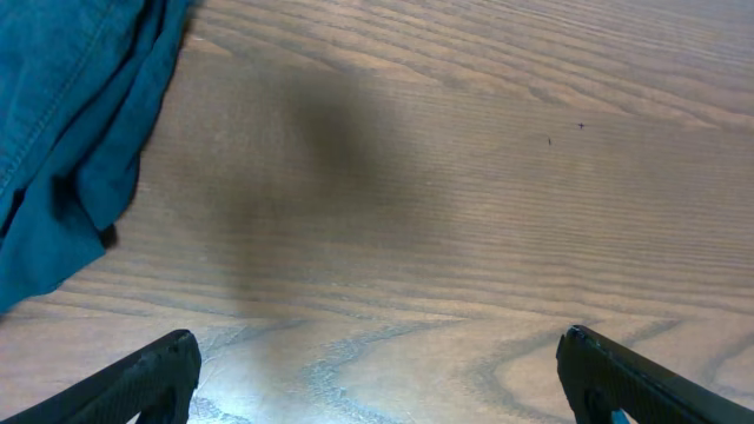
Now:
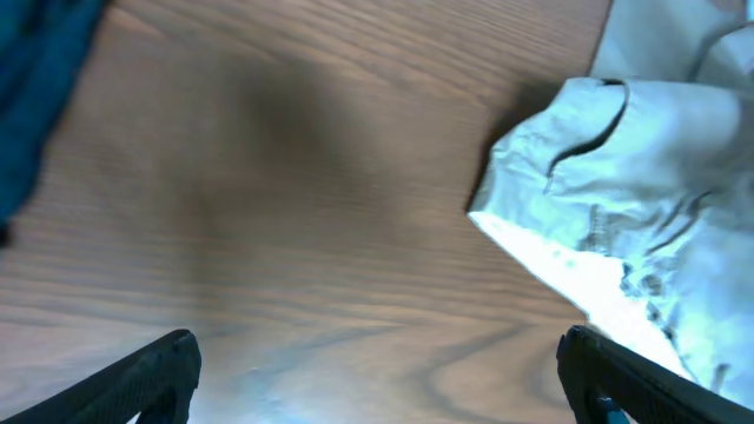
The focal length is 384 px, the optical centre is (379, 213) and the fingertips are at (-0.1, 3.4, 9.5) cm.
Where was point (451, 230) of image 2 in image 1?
[510, 224]
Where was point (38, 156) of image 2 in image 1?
[137, 168]
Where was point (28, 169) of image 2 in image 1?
[130, 179]
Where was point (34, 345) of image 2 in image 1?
[132, 333]
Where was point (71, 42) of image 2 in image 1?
[158, 69]
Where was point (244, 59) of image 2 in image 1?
[301, 70]
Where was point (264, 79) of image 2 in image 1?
[320, 87]
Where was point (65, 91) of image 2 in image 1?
[155, 110]
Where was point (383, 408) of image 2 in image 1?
[446, 402]
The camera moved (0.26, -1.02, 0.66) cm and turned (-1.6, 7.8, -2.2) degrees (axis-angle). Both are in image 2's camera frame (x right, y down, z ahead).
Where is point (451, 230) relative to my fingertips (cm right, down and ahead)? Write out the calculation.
In image 1: (510, 224)
Lens distortion: small
With the camera's turn undone = (510, 224) rotated by (1.6, -7.8, 2.2) degrees = (454, 217)
Parallax in y = 217 − 230 = -13 px
Pixels from centre = 217 − 213 = 4 px
Depth = (focal length × move down − pixels from centre × move ahead) / parallax = (384 × (-1.02) − 4 × 0.66) / (-13) = (-391.68 − 2.64) / (-13) = -394.32 / (-13) = 30.3 cm
Right of the camera = (x − centre x) × depth / focal length = (451 − 379) × 30.3 / 384 = 5.7 cm
Down from the camera = (y − centre y) × depth / focal length = (230 − 213) × 30.3 / 384 = 1.3 cm
From the fingertips = (right, down, depth) − fingertips = (5.7, 1.3, 30.3) − (-0.1, 3.4, 9.5) = (5.8, -2.1, 20.8) cm
Between the fingers? no
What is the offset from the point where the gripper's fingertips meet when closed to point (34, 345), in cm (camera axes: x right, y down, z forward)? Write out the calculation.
In image 1: (132, 333)
Lens distortion: small
With the camera's turn undone = (132, 333) rotated by (1.6, -7.8, 2.2) degrees = (48, 322)
Parallax in y = 322 − 345 = -23 px
Pixels from centre = 322 − 213 = 109 px
Depth = (focal length × move down − pixels from centre × move ahead) / parallax = (384 × (-1.02) − 109 × 0.66) / (-23) = (-391.68 − 71.94) / (-23) = -463.62 / (-23) = 20.2 cm
Right of the camera ≈ -18.4 cm
Down from the camera ≈ 7.1 cm
From the fingertips = (right, down, depth) − fingertips = (-18.4, 7.1, 20.2) − (-0.1, 3.4, 9.5) = (-18.3, 3.7, 10.7) cm
Between the fingers? no
